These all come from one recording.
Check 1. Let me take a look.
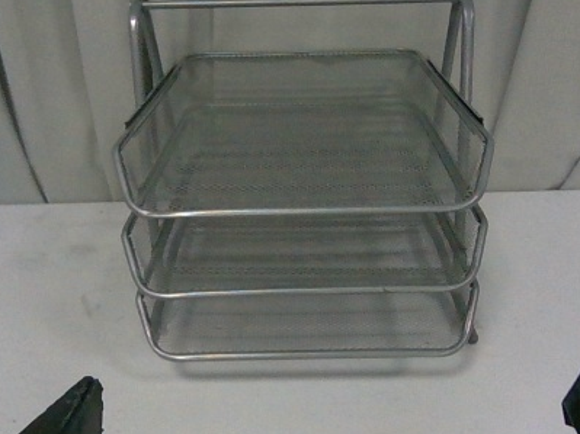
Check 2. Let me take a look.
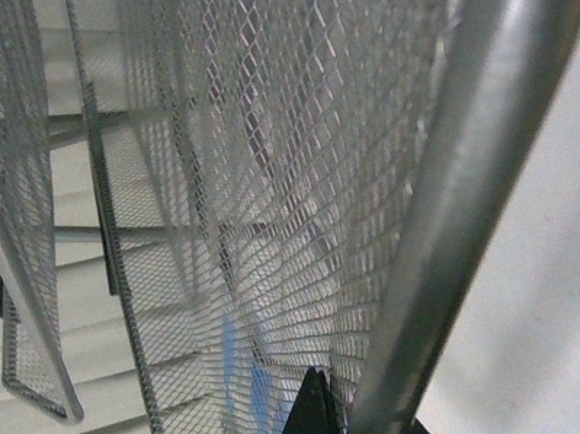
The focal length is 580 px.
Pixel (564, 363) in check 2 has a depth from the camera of 0.182m.
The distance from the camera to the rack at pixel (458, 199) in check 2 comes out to 0.064m.
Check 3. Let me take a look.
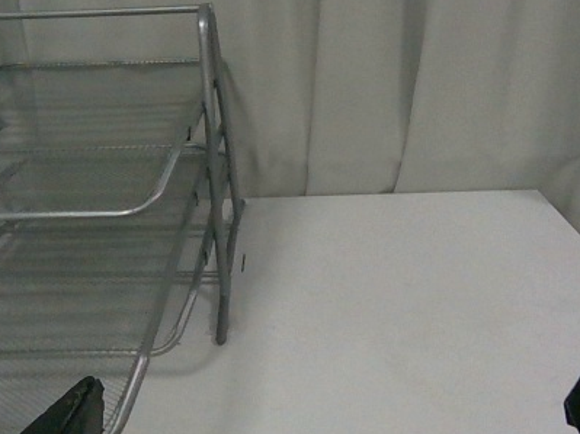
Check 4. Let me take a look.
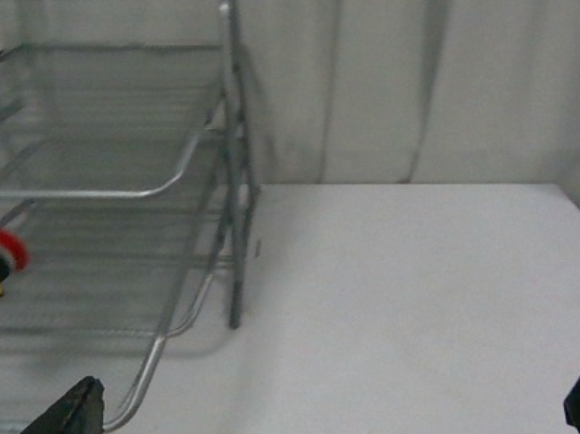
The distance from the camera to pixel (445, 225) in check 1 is 0.489m.
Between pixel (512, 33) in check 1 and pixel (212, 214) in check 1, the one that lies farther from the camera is pixel (512, 33) in check 1.
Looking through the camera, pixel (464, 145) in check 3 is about 0.719m away.
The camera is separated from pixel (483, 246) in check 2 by 0.066m.
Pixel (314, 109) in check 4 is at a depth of 0.696m.
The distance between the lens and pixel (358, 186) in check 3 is 0.746m.
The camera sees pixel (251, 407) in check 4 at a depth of 0.429m.
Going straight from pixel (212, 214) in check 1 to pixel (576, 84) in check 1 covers 0.496m.
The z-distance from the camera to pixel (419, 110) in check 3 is 0.683m.
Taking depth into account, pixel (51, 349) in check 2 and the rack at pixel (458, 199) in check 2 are 0.161m apart.
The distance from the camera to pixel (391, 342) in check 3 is 0.502m.
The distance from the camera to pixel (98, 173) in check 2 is 0.351m.
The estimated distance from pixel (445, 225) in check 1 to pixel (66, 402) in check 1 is 0.430m.
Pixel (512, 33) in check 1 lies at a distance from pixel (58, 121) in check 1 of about 0.528m.
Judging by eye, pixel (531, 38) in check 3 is 0.646m from the camera.
